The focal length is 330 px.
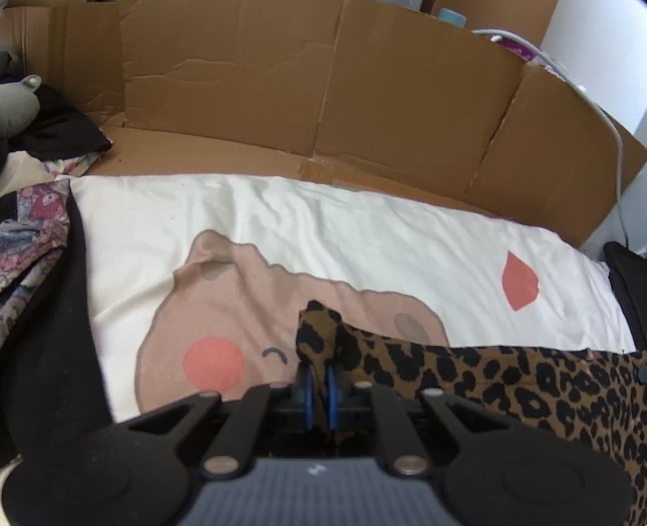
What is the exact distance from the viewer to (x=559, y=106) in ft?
0.83

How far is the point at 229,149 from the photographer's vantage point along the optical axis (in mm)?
375

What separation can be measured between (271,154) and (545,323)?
36.4 centimetres

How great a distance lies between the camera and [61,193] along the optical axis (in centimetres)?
19.9

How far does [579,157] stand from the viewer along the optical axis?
27.8 centimetres

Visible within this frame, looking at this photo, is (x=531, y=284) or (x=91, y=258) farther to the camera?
(x=531, y=284)

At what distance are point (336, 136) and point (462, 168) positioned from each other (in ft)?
0.52

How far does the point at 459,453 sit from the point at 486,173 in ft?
1.21

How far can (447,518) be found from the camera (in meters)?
0.04

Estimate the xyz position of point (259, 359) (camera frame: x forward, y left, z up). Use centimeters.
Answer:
(18.3, 3.8, -5.7)

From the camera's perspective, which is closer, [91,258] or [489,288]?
[91,258]

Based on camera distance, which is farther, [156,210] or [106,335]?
[156,210]

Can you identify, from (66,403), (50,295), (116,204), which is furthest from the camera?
(116,204)

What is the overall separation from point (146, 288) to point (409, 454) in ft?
0.65

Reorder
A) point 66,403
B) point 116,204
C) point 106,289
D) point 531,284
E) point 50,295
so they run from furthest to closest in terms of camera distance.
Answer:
point 531,284
point 116,204
point 106,289
point 50,295
point 66,403

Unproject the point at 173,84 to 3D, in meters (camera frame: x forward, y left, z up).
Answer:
(0.372, 0.209, 0.260)

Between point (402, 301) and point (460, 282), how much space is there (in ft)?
0.24

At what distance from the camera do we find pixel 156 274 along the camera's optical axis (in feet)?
0.67

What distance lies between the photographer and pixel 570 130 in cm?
26.4

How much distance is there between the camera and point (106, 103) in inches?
15.31

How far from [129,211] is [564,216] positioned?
49.5 cm

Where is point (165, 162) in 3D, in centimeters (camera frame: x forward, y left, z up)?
(33.1, 18.3, 12.1)

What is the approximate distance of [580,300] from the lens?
29.6cm
